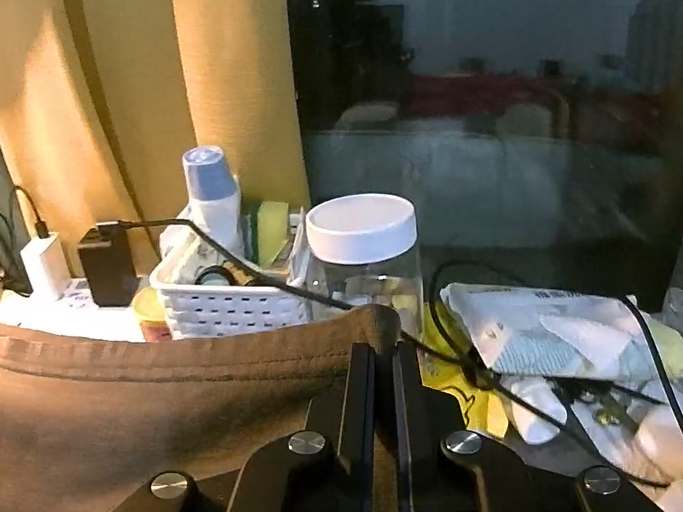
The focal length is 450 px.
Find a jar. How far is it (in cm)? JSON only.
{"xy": [363, 238], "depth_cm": 24.3}
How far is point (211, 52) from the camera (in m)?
0.250
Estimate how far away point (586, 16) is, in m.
0.462
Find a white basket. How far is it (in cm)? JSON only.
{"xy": [194, 311], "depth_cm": 25.3}
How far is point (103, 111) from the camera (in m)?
0.311
